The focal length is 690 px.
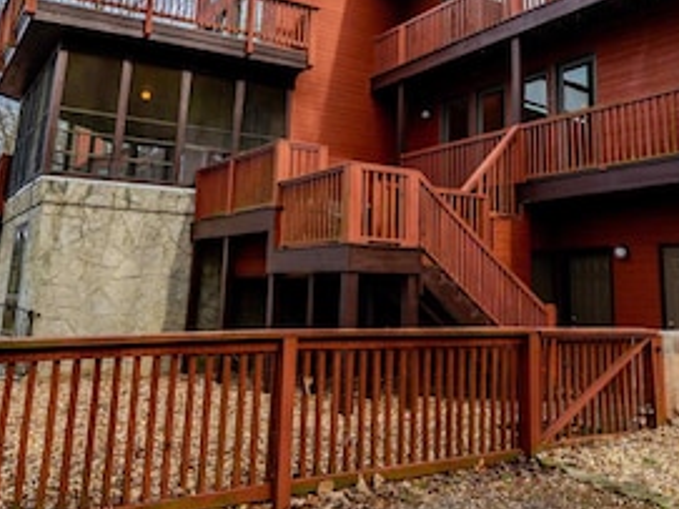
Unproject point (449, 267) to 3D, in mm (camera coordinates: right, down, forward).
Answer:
(1293, 101, 8070)

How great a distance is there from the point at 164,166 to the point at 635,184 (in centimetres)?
793

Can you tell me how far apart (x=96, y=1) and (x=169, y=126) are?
2499mm

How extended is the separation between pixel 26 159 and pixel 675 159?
436 inches

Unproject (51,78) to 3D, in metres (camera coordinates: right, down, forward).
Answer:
(-4.87, -3.03, 11.77)

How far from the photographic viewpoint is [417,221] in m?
8.01

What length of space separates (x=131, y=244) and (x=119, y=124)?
205 cm

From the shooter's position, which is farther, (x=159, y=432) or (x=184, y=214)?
(x=184, y=214)

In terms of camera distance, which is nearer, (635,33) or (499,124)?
(635,33)

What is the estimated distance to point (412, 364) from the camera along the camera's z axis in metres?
5.51

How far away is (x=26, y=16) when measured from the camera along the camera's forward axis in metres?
11.0

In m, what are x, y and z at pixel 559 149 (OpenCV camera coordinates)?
(3.31, -1.60, 10.07)

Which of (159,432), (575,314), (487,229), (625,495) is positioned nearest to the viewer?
(625,495)

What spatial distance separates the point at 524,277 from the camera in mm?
10385

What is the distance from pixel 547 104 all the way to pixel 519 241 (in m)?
3.18

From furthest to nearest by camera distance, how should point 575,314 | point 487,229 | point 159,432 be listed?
1. point 575,314
2. point 487,229
3. point 159,432

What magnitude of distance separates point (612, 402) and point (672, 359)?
44.0 inches

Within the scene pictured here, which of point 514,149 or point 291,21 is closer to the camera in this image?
point 514,149

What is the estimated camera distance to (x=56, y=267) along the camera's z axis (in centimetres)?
1103

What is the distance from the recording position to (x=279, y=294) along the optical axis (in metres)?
10.7

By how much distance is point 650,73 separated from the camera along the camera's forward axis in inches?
403

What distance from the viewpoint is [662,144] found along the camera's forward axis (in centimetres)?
894

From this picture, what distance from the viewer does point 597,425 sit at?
262 inches
